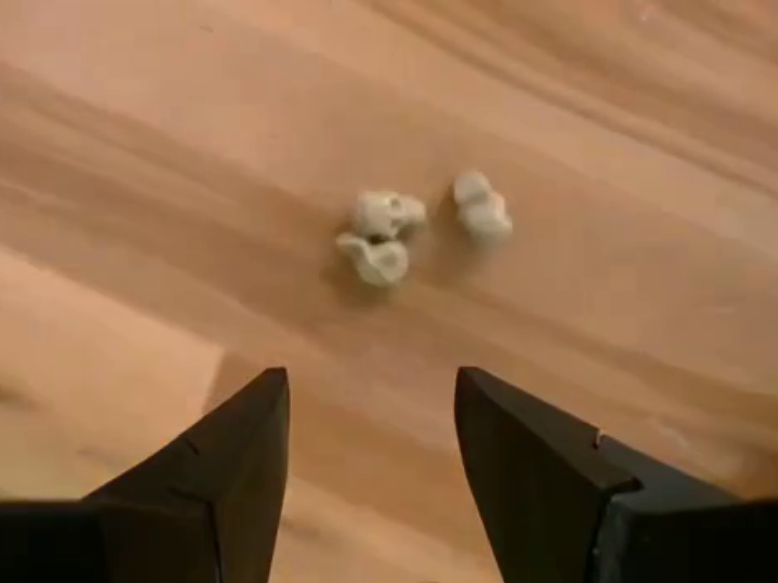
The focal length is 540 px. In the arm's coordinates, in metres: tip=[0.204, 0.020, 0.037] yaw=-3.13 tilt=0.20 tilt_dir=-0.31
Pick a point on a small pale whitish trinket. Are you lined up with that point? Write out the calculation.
Small pale whitish trinket: at (379, 258)
Going straight down, the gripper lands at: (397, 315)
Error right in the picture ≈ -0.006 m
Error up in the picture ≈ 0.016 m
Picture right, in the arm's axes = (cos(yaw), sin(yaw)) = (cos(-3.13), sin(-3.13)) = (-1.000, -0.012)
Picture up, in the arm's axes = (-sin(yaw), cos(yaw)) = (0.012, -1.000)
Move = error right × picture right + error up × picture up = -0.006 × (-1.000, -0.012) + 0.016 × (0.012, -1.000) = (0.006, -0.016) m
Goal = tip + move = (0.204, 0.020) + (0.006, -0.016) = (0.210, 0.004) m
Length of the move = √(0.006² + (-0.016)²) = 0.017 m
Lined up (within 0.02 m)? 0.017 < 0.02, so yes
